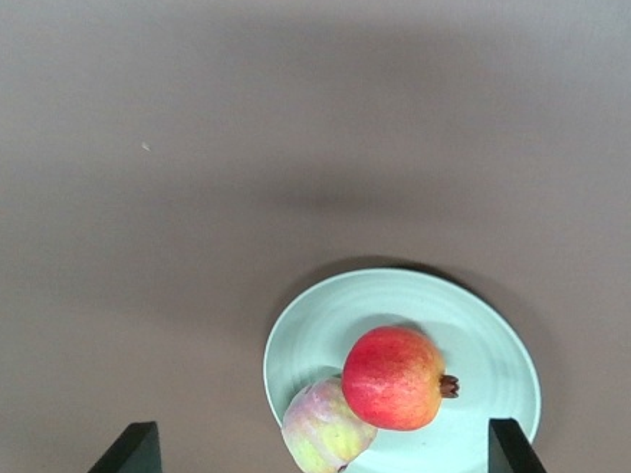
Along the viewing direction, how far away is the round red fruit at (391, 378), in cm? The z-distance from the camera to the round red fruit at (391, 378) is 37.5 centimetres.
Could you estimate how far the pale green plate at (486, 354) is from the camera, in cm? From the lens, the pale green plate at (486, 354) is about 42.8 centimetres away.
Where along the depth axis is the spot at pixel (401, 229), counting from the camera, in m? Relative to the camera, the spot at pixel (401, 229) sits at a depth of 0.419 metres.
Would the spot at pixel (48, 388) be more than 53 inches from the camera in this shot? no
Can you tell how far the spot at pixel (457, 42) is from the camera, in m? The estimated depth of the spot at pixel (457, 42) from the camera is 0.358 metres.
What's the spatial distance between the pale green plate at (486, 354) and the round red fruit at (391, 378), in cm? From the pale green plate at (486, 354) to the round red fruit at (391, 378) it is 9.8 centimetres.
